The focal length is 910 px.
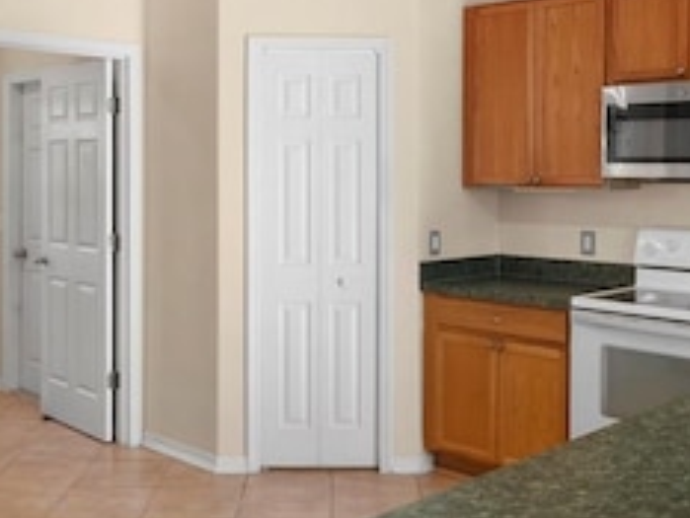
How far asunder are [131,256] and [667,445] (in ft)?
11.3

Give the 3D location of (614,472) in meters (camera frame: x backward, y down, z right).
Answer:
(-1.50, 0.34, 0.43)

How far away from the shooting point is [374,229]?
426 cm

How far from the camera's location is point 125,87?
4558 mm

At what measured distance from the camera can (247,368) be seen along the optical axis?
14.2ft

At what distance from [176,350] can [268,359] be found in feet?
1.69

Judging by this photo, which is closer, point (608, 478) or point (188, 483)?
point (608, 478)

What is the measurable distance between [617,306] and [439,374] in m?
0.96

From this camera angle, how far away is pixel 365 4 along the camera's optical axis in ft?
13.6

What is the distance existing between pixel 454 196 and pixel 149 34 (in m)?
1.74

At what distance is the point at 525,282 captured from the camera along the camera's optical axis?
14.7 feet

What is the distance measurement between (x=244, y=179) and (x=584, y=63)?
63.8 inches

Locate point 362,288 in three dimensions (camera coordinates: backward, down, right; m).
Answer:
(-4.29, 0.13, 0.09)

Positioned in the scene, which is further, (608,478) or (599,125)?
(599,125)

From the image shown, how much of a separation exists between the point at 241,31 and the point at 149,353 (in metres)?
1.70

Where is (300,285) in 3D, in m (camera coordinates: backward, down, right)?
(-4.29, 0.11, -0.21)

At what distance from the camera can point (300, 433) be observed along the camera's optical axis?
4.35 m

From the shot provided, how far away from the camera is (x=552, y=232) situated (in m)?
4.48

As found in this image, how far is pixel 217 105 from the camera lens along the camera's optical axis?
13.7ft

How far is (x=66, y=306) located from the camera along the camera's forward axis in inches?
199
